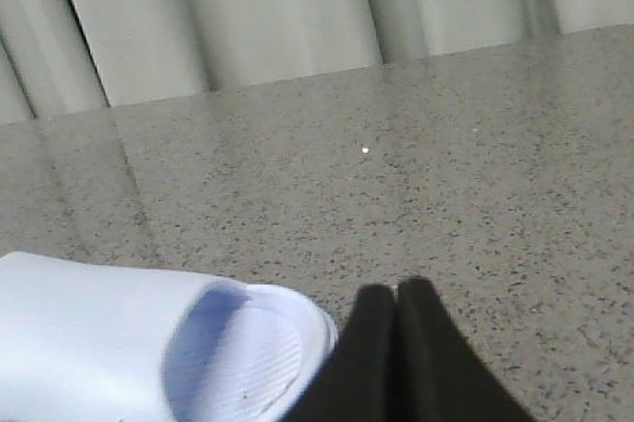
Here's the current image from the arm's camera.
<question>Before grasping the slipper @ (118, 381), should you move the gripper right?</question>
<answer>no</answer>
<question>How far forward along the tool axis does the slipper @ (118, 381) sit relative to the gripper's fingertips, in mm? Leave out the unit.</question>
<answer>66</answer>
